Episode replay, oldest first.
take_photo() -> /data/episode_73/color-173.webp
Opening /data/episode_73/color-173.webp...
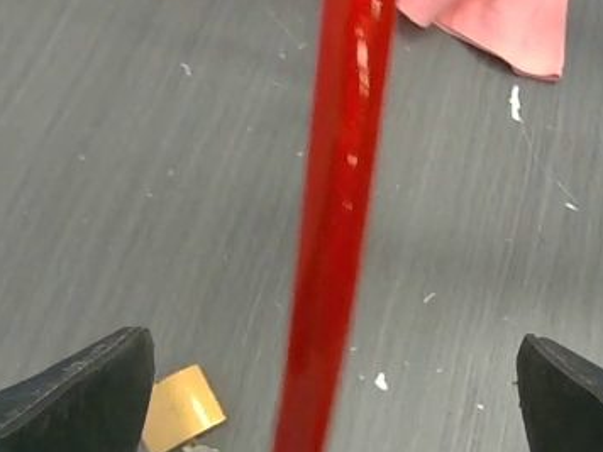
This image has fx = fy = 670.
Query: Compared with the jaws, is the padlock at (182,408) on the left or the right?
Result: Going by the photo, left.
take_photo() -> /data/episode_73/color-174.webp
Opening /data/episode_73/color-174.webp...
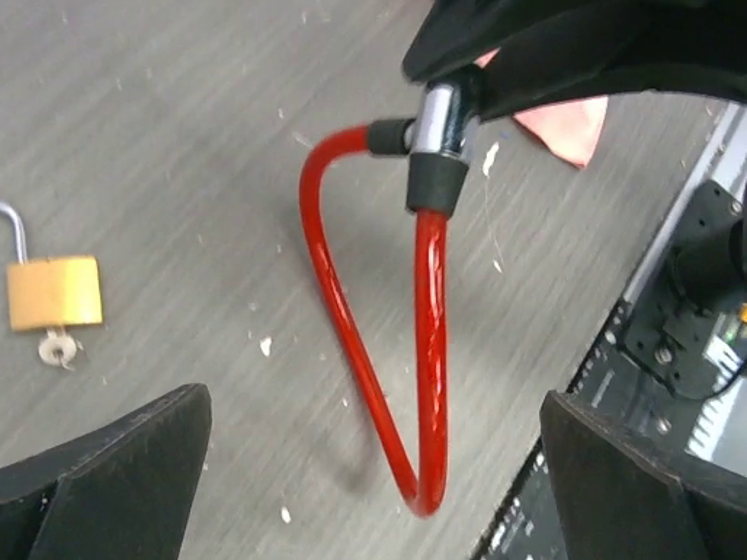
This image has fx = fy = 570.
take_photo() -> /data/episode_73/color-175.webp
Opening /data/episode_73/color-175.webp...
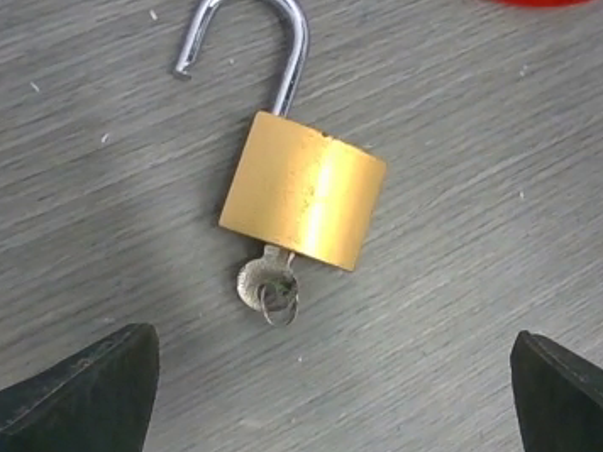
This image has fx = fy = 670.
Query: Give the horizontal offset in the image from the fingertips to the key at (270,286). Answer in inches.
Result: 0.8 in left to line up with the key at (270,286).
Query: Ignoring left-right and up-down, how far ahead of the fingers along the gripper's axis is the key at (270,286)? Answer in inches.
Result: 2.0 in from the fingertips.
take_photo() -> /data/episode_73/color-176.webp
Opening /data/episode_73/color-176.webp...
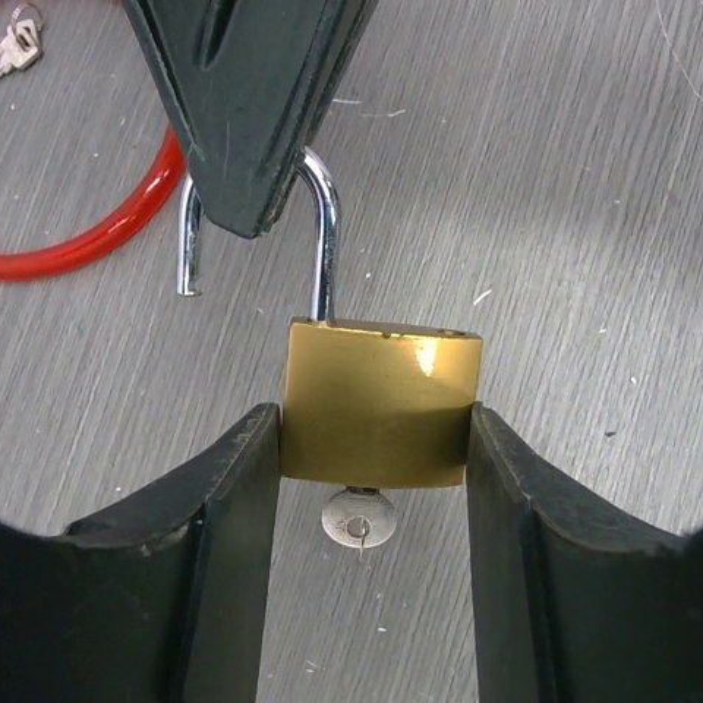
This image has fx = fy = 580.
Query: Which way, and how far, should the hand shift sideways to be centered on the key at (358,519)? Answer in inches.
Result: Estimate: 0.1 in left.
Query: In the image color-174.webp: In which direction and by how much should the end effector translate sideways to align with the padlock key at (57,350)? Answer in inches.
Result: 7.3 in left, roughly.
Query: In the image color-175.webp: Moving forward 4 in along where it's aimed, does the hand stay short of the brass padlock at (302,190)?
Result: No.
